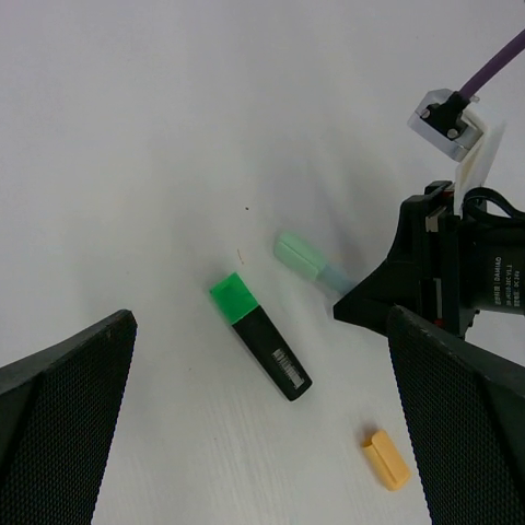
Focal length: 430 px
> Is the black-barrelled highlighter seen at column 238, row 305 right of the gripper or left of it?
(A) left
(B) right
A
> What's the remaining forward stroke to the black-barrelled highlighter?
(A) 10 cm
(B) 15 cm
A
